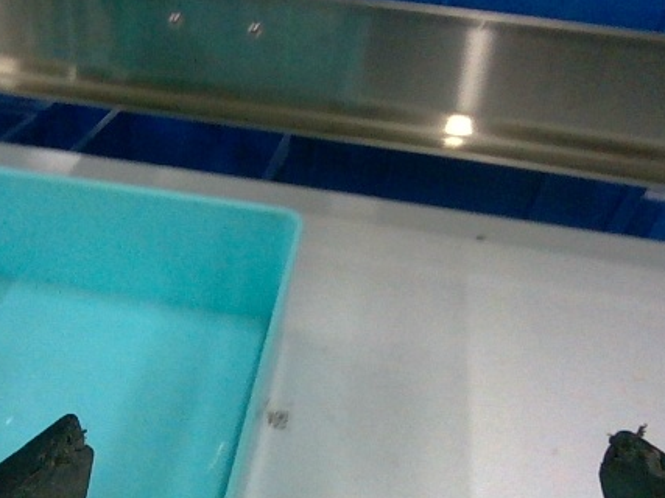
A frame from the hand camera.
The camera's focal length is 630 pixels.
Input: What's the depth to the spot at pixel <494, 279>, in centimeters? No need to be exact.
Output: 50cm
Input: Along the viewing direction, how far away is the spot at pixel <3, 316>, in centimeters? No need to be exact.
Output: 42cm
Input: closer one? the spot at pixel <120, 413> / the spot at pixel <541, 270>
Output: the spot at pixel <120, 413>
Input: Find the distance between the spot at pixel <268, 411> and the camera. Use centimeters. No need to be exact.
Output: 39cm
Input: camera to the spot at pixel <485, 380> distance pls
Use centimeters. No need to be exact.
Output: 43cm
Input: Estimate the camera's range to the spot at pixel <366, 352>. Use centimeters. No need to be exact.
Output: 43cm
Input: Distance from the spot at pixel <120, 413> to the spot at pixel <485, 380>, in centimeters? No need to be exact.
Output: 24cm
